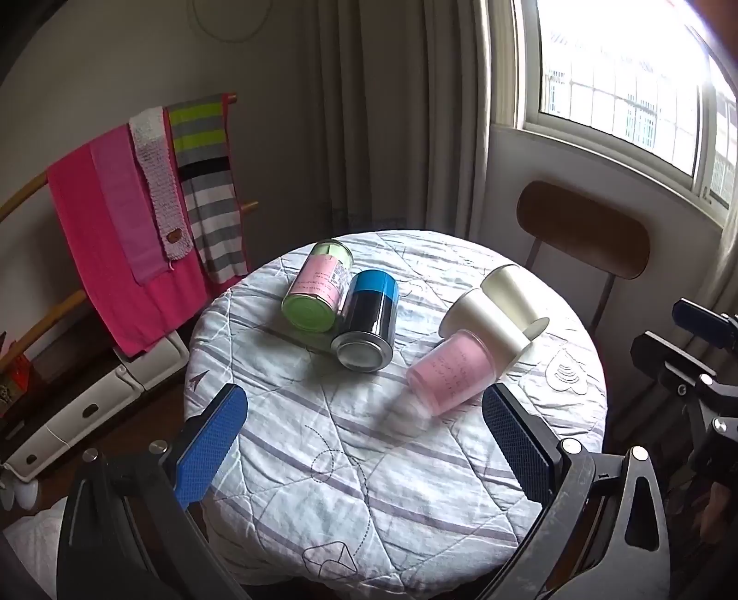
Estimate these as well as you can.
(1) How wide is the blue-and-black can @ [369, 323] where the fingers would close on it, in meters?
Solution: about 0.058 m
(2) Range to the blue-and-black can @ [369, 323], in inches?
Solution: about 11.0 in
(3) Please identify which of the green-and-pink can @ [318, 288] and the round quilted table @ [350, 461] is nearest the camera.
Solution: the round quilted table
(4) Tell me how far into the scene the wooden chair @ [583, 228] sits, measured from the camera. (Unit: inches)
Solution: about 23.6 in
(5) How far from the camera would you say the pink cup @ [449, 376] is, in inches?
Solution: about 9.2 in
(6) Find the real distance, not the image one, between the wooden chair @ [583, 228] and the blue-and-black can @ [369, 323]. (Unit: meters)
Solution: about 0.728 m
